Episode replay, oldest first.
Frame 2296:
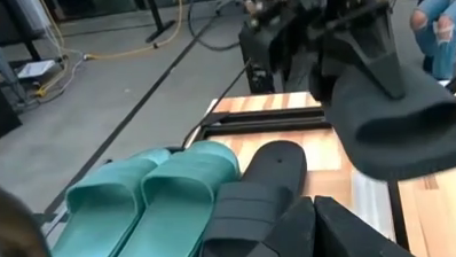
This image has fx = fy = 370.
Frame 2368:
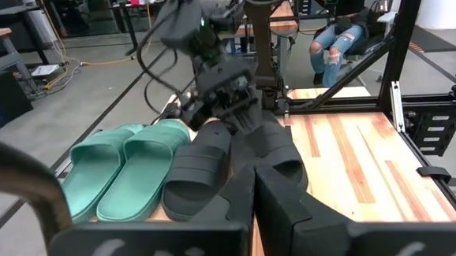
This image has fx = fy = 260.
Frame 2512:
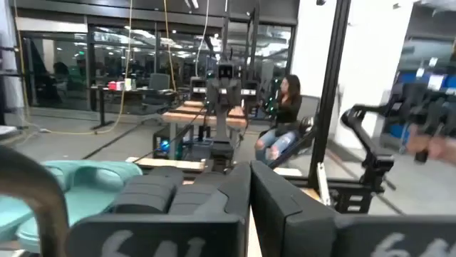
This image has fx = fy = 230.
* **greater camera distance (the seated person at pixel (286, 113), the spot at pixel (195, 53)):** spot at pixel (195, 53)
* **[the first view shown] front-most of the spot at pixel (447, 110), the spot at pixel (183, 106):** spot at pixel (447, 110)
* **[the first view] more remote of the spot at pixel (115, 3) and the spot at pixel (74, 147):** spot at pixel (115, 3)
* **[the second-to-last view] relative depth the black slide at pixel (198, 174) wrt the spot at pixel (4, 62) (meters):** -2.48
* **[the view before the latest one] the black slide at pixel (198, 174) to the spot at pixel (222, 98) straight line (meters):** 0.12
